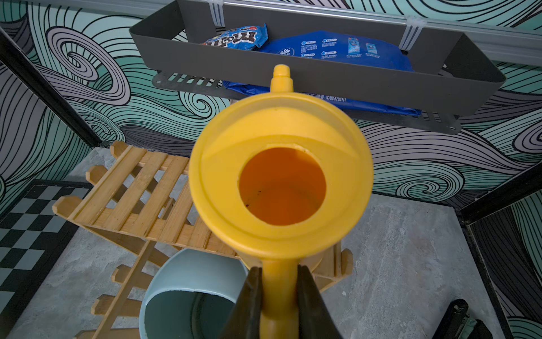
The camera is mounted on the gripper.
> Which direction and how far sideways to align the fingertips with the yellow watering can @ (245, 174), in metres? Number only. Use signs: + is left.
+0.016
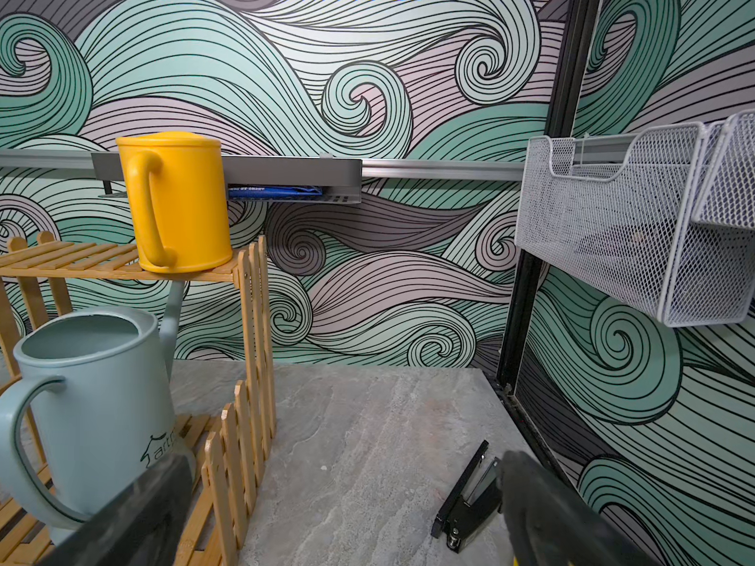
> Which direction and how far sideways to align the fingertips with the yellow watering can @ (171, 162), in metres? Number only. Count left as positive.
+0.154
